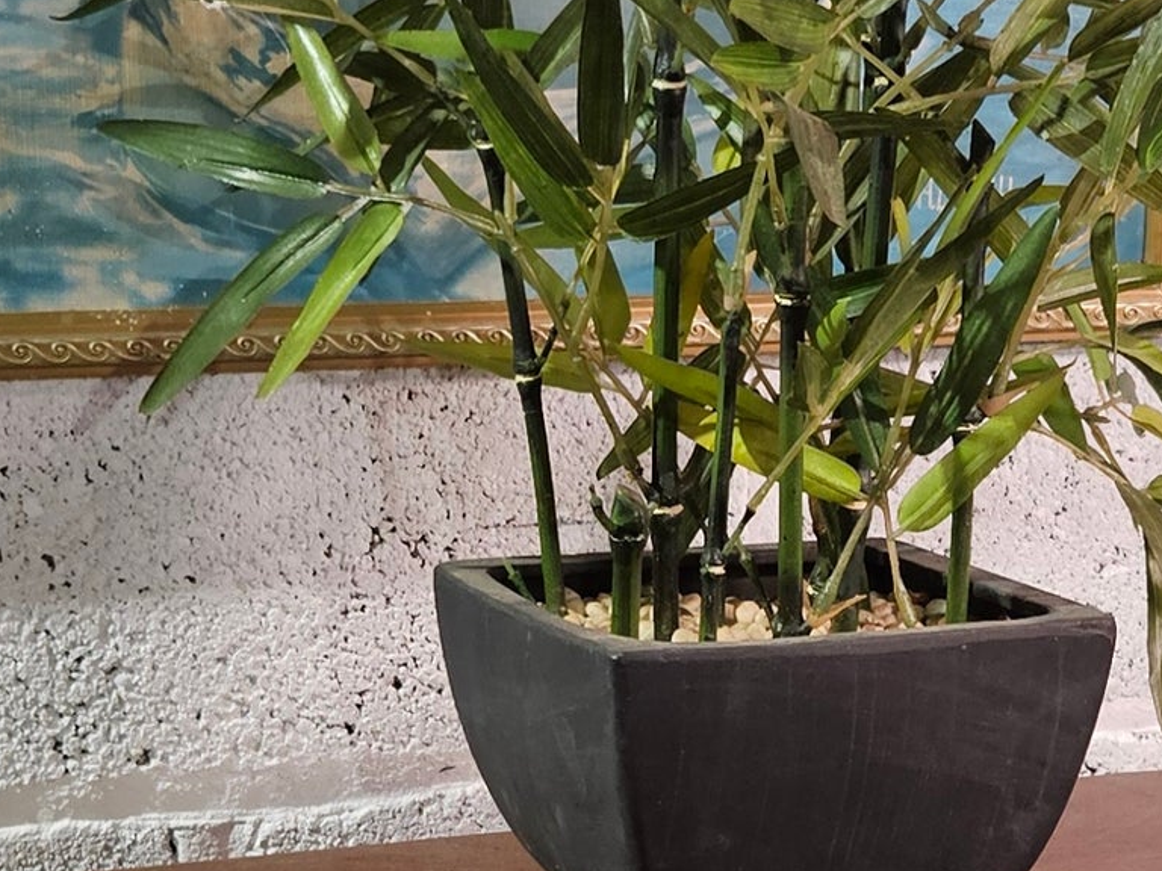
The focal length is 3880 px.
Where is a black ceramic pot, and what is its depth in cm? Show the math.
Position in the image: (775, 759)
Edges: (474, 752), (1076, 767)
Apparent span = sqrt((1076 - 474)**2 + (767 - 752)**2) = 602 px
Actual span ~ 15.0 cm
Distance from the camera = focal length * actual span / apparent span = 3880 * 15.0 / 602 = 96.7 cm
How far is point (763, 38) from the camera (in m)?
0.907
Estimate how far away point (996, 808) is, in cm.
97.9
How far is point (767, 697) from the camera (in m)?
0.936
